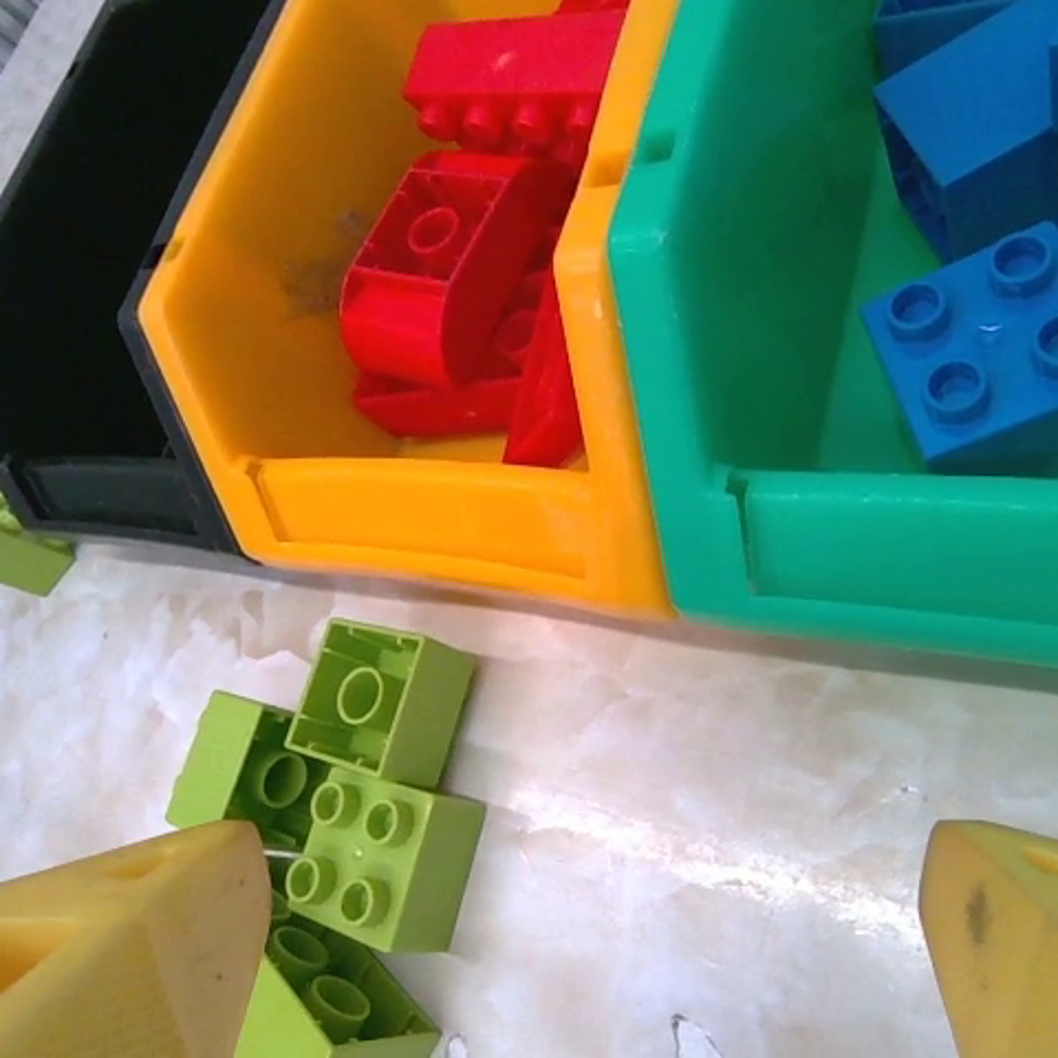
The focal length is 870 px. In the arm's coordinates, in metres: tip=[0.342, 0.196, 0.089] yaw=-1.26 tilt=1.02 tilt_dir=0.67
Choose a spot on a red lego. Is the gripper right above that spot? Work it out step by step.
Red lego: pixel (430, 281)
Going straight down, the gripper lands at: (812, 910)
Error right in the picture ~ -0.055 m
Error up in the picture ~ 0.129 m
Picture right, in the arm's axes = (cos(yaw), sin(yaw)) = (cos(-1.26), sin(-1.26)) = (0.306, -0.952)
Picture up, in the arm's axes = (-sin(yaw), cos(yaw)) = (0.952, 0.306)
Move = error right * picture right + error up * picture up = -0.055 * (0.306, -0.952) + 0.129 * (0.952, 0.306) = (0.106, 0.092) m
New position = tip + move = (0.342, 0.196) + (0.106, 0.092) = (0.448, 0.288) m
Length of the move = sqrt(0.106**2 + 0.092**2) = 0.140 m
Lined up (within 0.02 m)? 0.140 >= 0.02, so no
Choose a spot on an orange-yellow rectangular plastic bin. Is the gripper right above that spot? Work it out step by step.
Orange-yellow rectangular plastic bin: pixel (318, 490)
Going straight down, the gripper lands at: (812, 910)
Error right in the picture ~ -0.088 m
Error up in the picture ~ 0.087 m
Picture right, in the arm's axes = (cos(yaw), sin(yaw)) = (cos(-1.26), sin(-1.26)) = (0.306, -0.952)
Picture up, in the arm's axes = (-sin(yaw), cos(yaw)) = (0.952, 0.306)
Move = error right * picture right + error up * picture up = -0.088 * (0.306, -0.952) + 0.087 * (0.952, 0.306) = (0.056, 0.110) m
New position = tip + move = (0.342, 0.196) + (0.056, 0.110) = (0.398, 0.306) m
Length of the move = sqrt(0.056**2 + 0.110**2) = 0.123 m
Lined up (within 0.02 m)? 0.123 >= 0.02, so no
